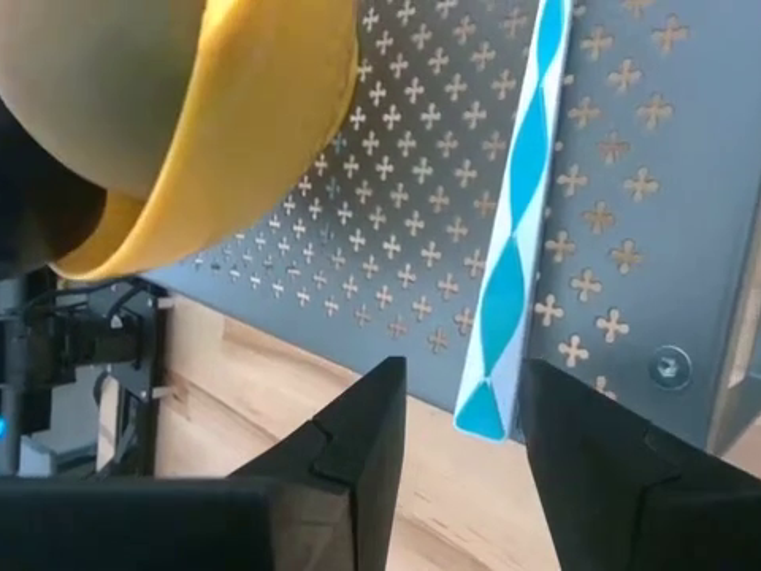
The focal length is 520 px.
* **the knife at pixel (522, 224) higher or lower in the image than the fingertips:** higher
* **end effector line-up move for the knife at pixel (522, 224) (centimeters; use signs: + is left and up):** -1.3, +2.7
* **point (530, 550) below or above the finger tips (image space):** below
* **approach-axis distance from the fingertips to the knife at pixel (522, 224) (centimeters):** 2.4
